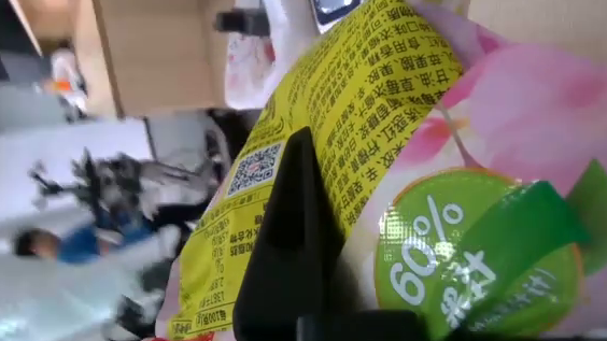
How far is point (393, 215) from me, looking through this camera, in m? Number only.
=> 0.069
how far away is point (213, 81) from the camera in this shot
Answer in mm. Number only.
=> 963
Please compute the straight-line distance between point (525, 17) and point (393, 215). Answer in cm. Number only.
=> 35.4
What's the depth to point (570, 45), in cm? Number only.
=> 30.3
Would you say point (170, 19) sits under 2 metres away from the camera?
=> yes
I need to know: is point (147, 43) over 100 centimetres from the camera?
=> no
